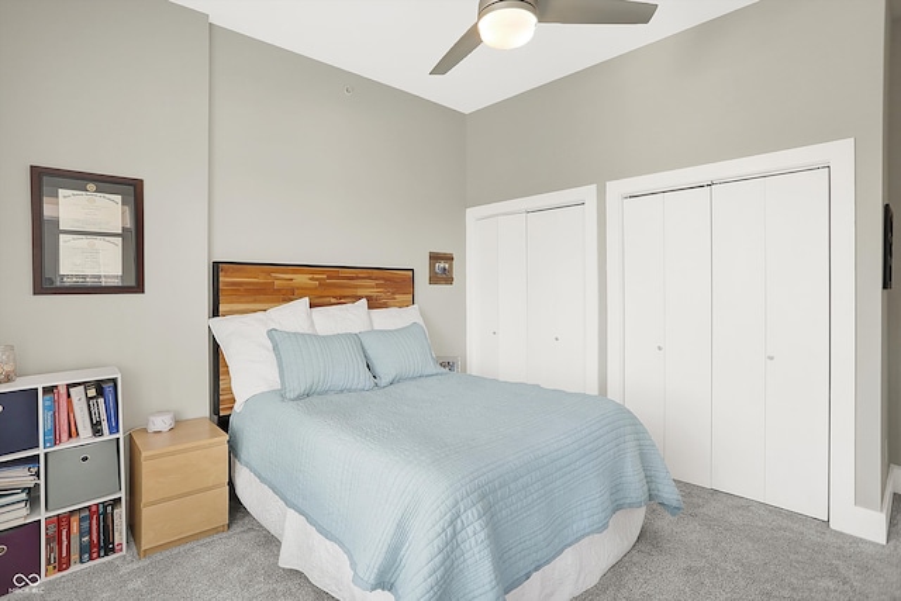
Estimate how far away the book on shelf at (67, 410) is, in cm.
215.4
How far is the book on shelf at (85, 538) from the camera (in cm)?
217.6
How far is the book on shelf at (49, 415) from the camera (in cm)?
208.0
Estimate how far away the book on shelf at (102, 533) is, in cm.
222.1
